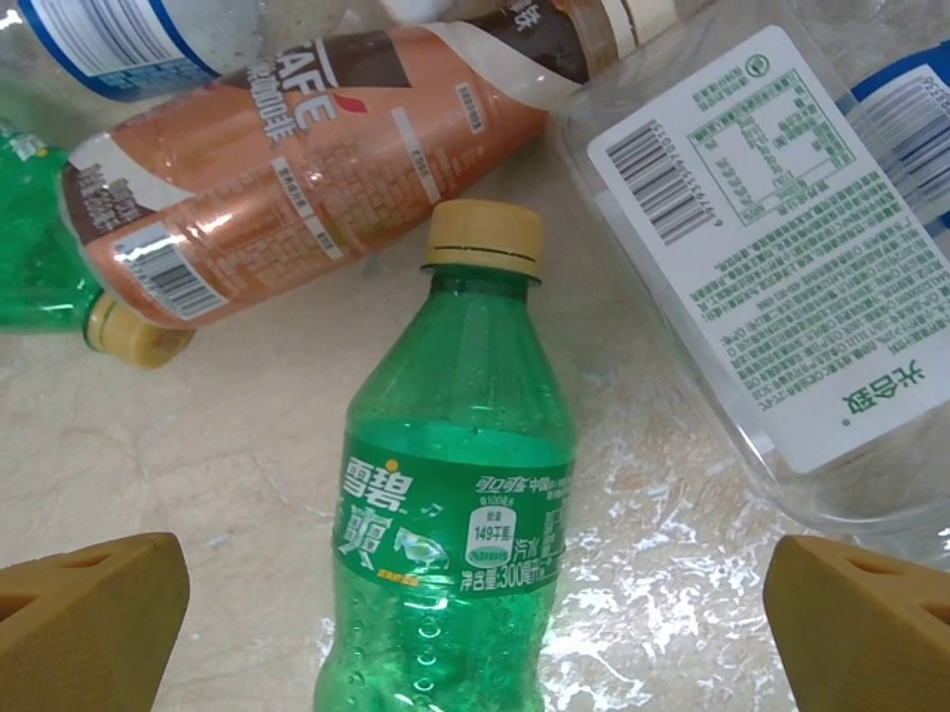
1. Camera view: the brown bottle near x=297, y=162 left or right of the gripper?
Left.
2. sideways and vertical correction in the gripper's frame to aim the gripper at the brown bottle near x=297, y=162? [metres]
Left 0.043 m, then up 0.050 m.
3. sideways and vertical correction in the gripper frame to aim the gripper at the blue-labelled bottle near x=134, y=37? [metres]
Left 0.094 m, then up 0.078 m.
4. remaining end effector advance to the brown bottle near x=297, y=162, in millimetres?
77 mm.
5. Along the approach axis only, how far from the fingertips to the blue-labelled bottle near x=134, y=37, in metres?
0.110 m.
